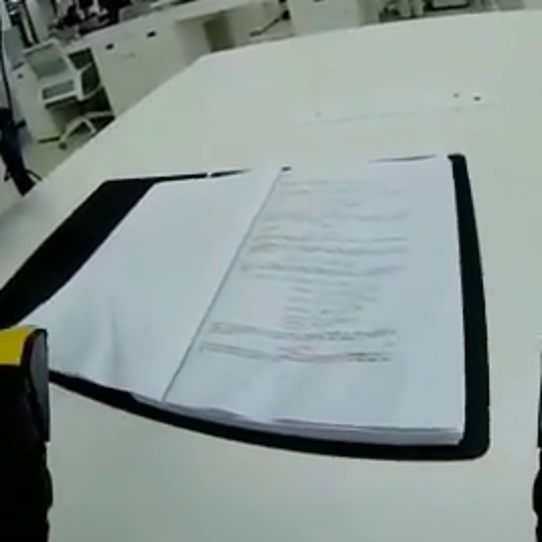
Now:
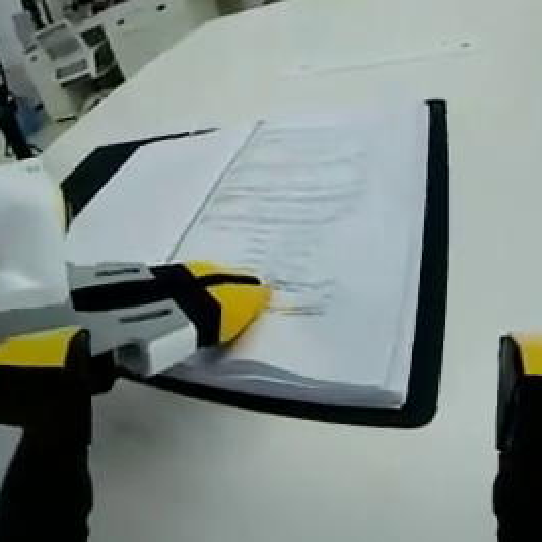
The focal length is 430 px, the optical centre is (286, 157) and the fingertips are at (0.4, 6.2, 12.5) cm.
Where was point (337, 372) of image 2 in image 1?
[397, 417]
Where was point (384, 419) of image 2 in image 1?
[443, 453]
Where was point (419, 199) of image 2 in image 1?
[453, 252]
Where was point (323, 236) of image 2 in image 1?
[368, 288]
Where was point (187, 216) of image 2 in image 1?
[224, 261]
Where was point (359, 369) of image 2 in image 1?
[418, 413]
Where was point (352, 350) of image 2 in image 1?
[409, 395]
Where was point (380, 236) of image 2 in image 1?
[423, 289]
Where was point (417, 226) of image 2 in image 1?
[455, 278]
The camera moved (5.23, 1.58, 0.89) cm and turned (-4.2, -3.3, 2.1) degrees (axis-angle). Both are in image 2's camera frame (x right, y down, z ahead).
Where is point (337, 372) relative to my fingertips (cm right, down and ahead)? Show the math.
Match in image 1: (397, 417)
Lens distortion: too large to triangulate
Depth ≈ 19.3 cm
Right of the camera ≈ 2.5 cm
Down from the camera ≈ 10.6 cm
From the fingertips = (right, down, depth) - fingertips = (2.5, 10.6, 19.3) - (0.4, 6.2, 12.5) = (2.1, 4.4, 6.8) cm
Between the fingers? no
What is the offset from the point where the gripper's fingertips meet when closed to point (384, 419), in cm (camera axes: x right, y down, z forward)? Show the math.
Match in image 1: (443, 453)
Lens distortion: too large to triangulate
Depth ≈ 17.2 cm
Right of the camera ≈ 4.6 cm
Down from the camera ≈ 12.3 cm
From the fingertips = (right, down, depth) - fingertips = (4.6, 12.3, 17.2) - (0.4, 6.2, 12.5) = (4.2, 6.1, 4.7) cm
Between the fingers? no
